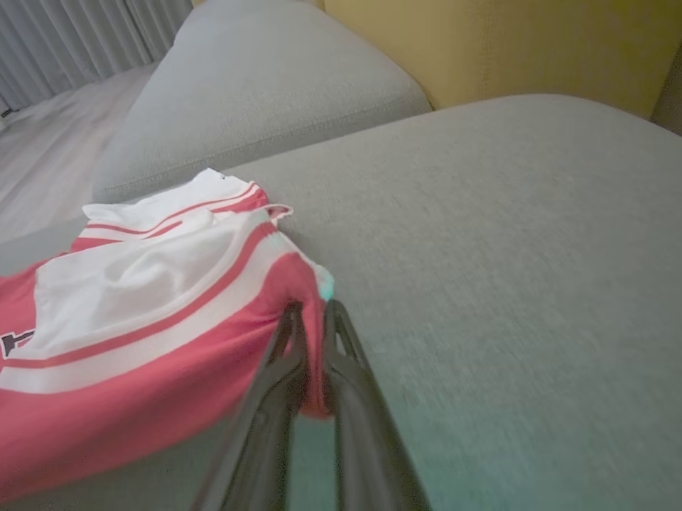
camera proximity the point at (398, 261) vs the point at (393, 151)	point at (398, 261)
distance camera to the point at (599, 191) (centimeters)	23.8
less depth (the point at (36, 140) vs the point at (93, 360))	point at (93, 360)
depth of the point at (630, 297) (centimeters)	17.7
measured depth of the point at (486, 394) (centimeters)	15.0
